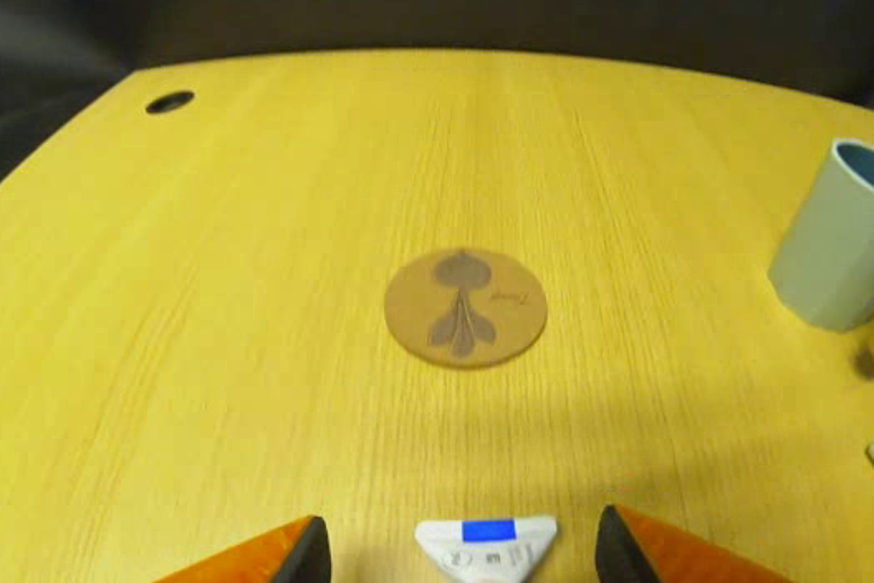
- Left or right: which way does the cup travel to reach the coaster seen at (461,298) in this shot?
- Left.
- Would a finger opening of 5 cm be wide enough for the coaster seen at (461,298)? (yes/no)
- No.
